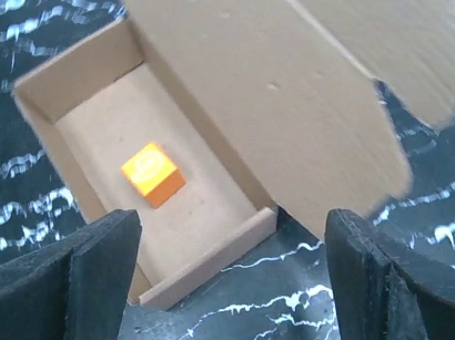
Question: Should a stitched panorama frame go on the right or left edge to reveal more space on the side of the gripper opposite the orange block near (x=152, y=172)?
Answer: right

Question: Counting pixel columns from the left edge, does the orange block near (x=152, y=172) come after the middle column?
Answer: no

